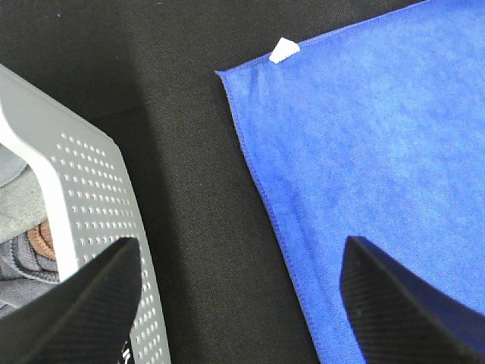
Operator: Am I supposed to move up or down in my camera frame to point at the tag seen at (286, 51)?
Robot: up
Operator: Align with the tag seen at (286, 51): left or right?
Robot: right
